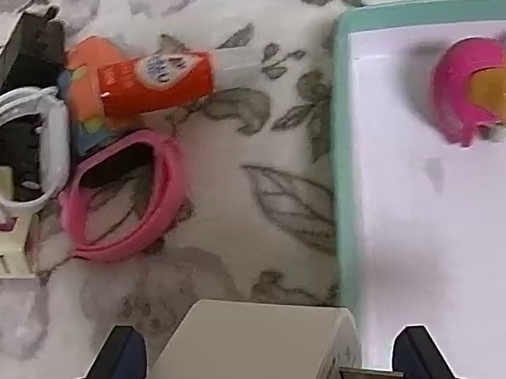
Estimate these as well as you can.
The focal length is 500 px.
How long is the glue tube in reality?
7.5 centimeters
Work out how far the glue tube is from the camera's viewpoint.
20.6 centimeters
